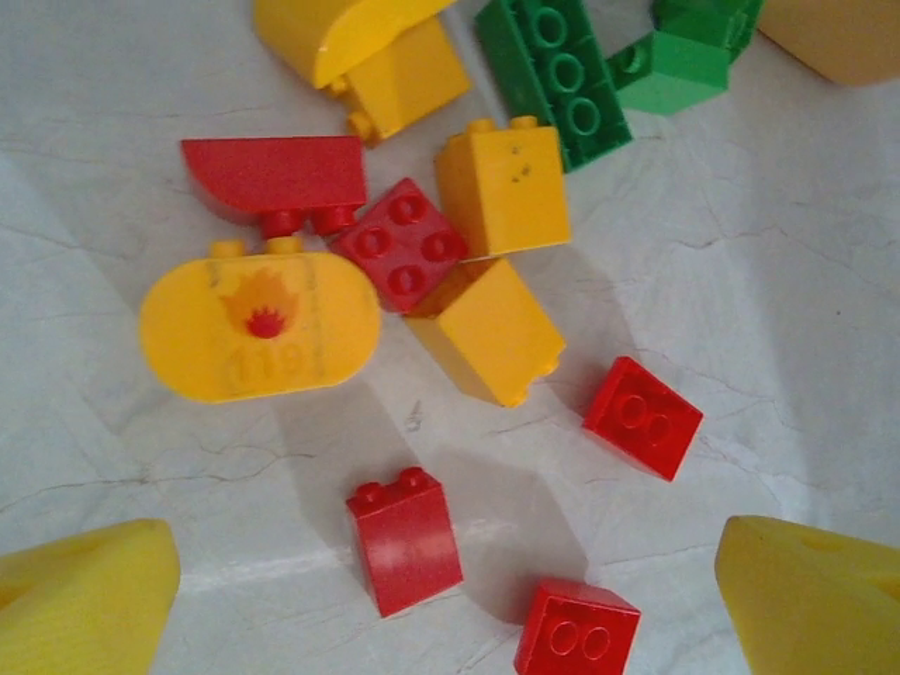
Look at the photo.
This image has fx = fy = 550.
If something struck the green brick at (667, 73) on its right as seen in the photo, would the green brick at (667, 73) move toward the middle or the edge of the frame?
the middle
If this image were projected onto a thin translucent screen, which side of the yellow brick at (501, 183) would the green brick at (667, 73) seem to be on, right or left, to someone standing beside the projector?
right
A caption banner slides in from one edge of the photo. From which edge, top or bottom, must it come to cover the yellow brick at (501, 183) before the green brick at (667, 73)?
bottom
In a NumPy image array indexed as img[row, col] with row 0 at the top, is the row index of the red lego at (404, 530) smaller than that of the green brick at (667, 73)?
no
